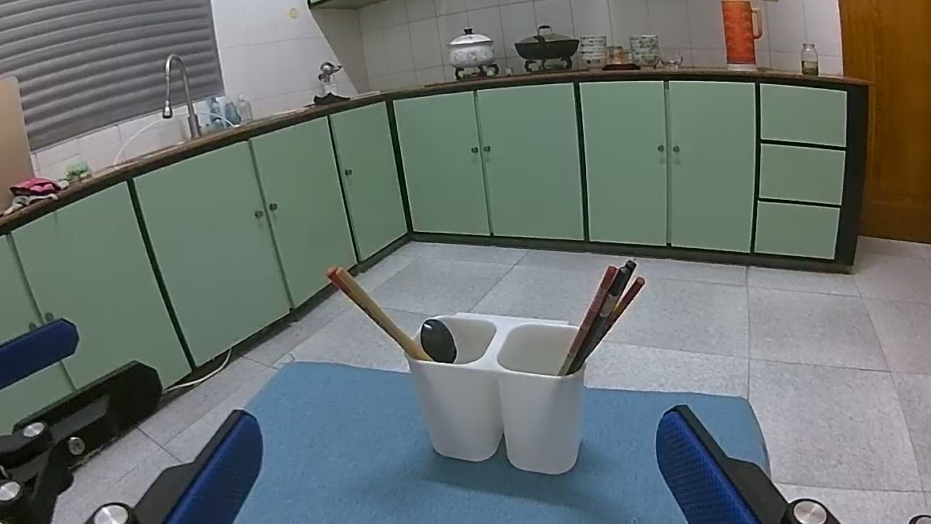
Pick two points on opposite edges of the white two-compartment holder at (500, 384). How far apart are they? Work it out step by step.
Physical span: about 14.1 cm
Edge pixels: (414, 381), (581, 401)
Span in the image = sqrt((581 - 414)^2 + (401 - 381)^2) = 168 px
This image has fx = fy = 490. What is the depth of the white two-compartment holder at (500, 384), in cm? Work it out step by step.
Distance = focal length * physical span / span in the image = 490 * 14.1 / 168 = 41.1 cm
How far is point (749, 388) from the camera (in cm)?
115.3
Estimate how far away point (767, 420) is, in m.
1.033
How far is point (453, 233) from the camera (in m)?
2.479
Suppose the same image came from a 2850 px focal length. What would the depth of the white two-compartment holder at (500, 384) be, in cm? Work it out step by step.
Distance = focal length * physical span / span in the image = 2850 * 14.1 / 168 = 239.2 cm
